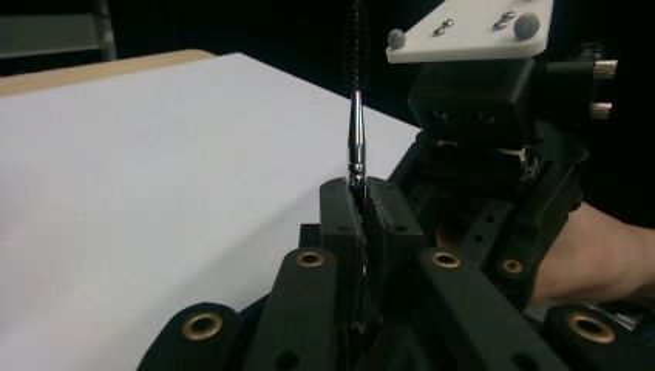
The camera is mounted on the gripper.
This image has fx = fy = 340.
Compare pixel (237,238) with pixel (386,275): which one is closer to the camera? Pixel (386,275)
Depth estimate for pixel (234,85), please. 47.7 centimeters
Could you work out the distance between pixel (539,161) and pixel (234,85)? 42.5 centimeters
